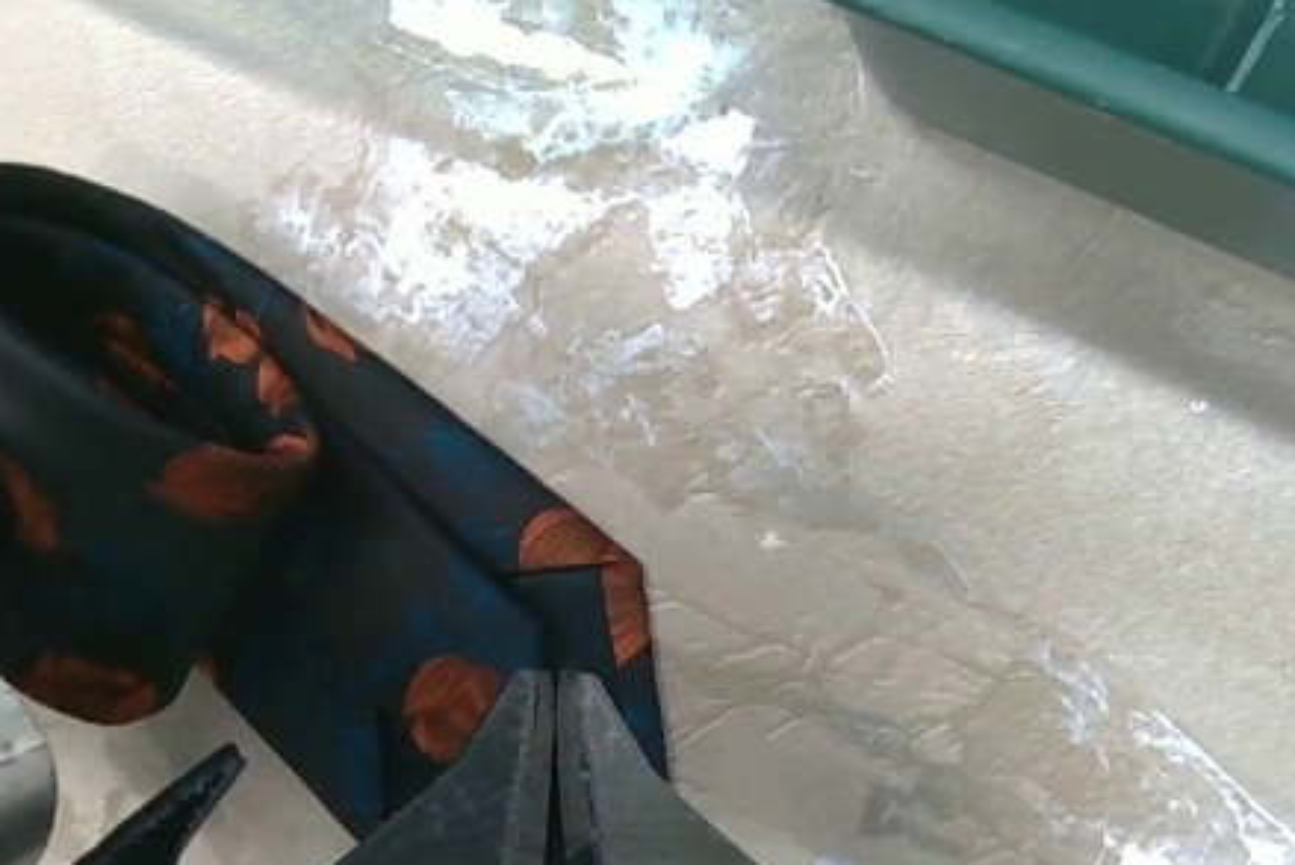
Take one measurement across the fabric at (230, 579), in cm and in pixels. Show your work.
Real size ≈ 8.0 cm
Edges: (140, 716), (379, 357)
Size in the image = √((379 − 140)² + (716 − 357)²) = 431 px
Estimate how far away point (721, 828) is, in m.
0.21
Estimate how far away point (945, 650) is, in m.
0.19
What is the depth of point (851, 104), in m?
0.19
